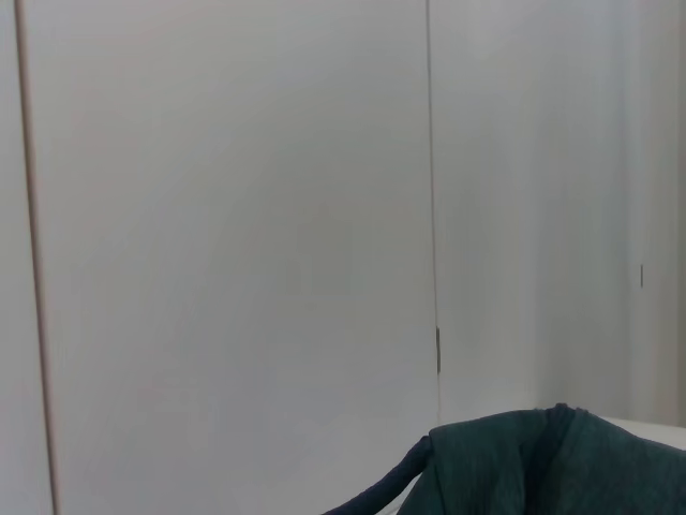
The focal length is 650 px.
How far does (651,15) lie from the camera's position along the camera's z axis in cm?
120.2

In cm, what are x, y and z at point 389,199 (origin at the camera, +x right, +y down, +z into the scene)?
(4.5, -5.1, 54.2)

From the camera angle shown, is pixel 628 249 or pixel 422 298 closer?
pixel 422 298

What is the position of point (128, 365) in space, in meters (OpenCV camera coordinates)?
(-0.111, 0.056, 0.349)

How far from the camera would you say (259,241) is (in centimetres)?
42.4

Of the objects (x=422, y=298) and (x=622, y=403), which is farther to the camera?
(x=622, y=403)

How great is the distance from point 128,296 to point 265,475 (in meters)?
0.17

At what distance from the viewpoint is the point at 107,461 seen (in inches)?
13.46

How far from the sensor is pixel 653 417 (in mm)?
1321

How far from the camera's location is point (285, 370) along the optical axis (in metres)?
0.45

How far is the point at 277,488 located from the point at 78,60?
295mm

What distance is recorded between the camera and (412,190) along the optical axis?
569 millimetres

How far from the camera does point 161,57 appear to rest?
0.36 metres

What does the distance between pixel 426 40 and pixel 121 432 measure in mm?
414

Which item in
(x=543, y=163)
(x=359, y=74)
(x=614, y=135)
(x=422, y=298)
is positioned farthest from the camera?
(x=614, y=135)

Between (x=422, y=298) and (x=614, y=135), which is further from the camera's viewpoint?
(x=614, y=135)

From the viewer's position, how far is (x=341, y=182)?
490 mm

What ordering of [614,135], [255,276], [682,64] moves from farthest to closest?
[682,64] → [614,135] → [255,276]

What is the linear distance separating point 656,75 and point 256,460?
1.15 metres

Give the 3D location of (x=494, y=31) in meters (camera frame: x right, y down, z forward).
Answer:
(0.165, -0.238, 0.685)

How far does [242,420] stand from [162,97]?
0.667 ft

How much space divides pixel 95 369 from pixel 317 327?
0.581 feet

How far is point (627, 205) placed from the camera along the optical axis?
1107 millimetres
